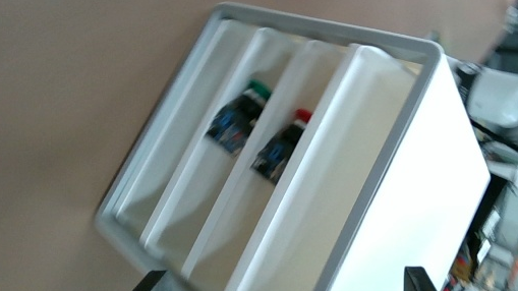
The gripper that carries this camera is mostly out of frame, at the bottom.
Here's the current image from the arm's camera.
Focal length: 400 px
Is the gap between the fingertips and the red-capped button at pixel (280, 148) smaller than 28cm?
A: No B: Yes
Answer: B
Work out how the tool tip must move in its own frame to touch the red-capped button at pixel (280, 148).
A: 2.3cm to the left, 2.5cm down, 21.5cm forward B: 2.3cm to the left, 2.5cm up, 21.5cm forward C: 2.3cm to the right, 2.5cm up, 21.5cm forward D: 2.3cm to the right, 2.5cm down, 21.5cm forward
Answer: B
